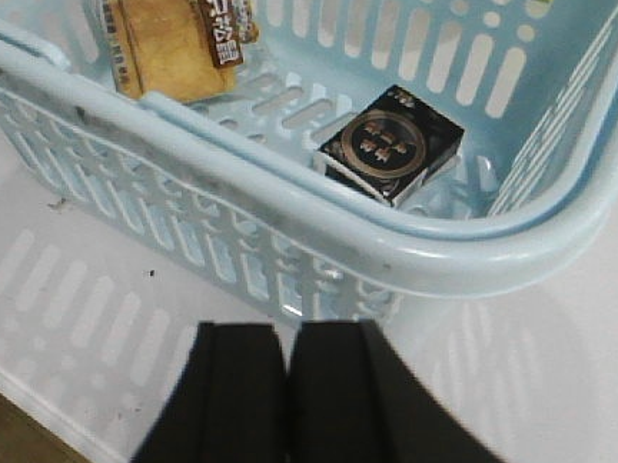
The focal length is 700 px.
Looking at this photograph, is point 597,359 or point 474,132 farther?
point 474,132

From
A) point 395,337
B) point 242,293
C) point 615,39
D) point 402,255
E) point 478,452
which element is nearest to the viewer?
point 478,452

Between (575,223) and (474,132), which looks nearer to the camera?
(575,223)

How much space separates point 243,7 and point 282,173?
236 mm

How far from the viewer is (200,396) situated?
3.68 inches

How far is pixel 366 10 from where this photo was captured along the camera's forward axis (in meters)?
0.411

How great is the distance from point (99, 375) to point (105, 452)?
3.9 cm

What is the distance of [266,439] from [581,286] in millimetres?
353

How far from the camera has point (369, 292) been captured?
278 mm

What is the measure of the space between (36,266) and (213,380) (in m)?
0.330

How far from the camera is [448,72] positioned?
0.414m

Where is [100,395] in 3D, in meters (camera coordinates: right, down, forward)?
(-0.106, 0.083, 0.362)

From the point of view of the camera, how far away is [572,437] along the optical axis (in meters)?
0.361

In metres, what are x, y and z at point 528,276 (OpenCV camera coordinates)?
(0.062, 0.012, 0.204)

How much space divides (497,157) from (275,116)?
0.455 ft

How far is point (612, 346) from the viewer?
1.263ft

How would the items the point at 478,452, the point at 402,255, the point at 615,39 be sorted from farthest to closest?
the point at 615,39 → the point at 402,255 → the point at 478,452

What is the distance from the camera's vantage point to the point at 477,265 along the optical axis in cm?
19.6

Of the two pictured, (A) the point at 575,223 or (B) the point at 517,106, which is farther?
(B) the point at 517,106

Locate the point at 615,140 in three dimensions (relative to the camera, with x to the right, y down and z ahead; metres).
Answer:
(0.092, -0.028, 0.217)

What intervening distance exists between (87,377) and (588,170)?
0.267 metres

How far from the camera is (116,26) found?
0.391 m

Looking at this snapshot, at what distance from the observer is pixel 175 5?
39.7 centimetres
